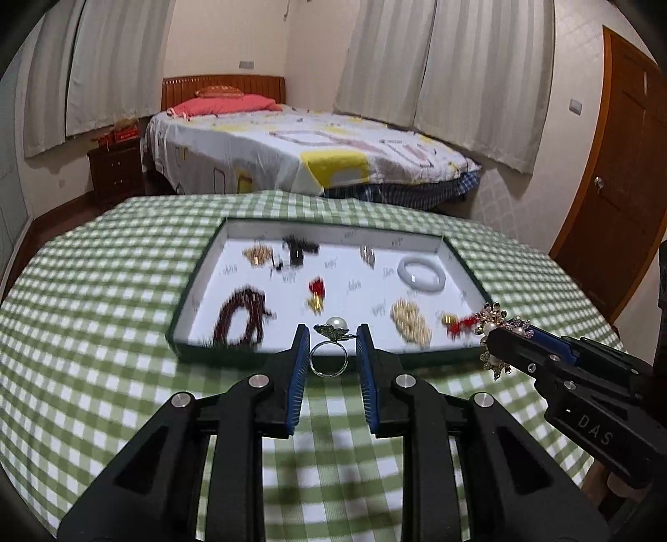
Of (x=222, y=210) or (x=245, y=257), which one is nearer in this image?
(x=245, y=257)

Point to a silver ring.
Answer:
[329, 362]

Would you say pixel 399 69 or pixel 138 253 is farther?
pixel 399 69

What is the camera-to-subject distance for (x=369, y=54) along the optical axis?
4.803ft

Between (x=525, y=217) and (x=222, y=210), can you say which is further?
(x=525, y=217)

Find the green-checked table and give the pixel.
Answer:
(104, 334)

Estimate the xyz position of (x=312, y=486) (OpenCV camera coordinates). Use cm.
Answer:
(-1.4, 14.6, 12.5)

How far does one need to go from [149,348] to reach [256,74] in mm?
2852

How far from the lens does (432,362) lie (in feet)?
0.681

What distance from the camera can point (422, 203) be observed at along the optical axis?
1.036 meters

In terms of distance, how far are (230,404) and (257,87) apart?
9.443 ft

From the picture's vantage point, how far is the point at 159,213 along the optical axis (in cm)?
36.6

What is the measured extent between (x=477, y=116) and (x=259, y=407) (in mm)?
1745

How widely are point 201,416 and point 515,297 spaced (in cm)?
42.2

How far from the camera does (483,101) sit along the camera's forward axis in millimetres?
1116

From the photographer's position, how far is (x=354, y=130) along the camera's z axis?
111.1 cm

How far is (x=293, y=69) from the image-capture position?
6.971 feet

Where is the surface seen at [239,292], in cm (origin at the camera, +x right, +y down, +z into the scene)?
(-9.4, 2.3, 24.4)

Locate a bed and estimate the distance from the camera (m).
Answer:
(313, 154), 0.539 m

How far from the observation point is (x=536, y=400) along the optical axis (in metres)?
0.185
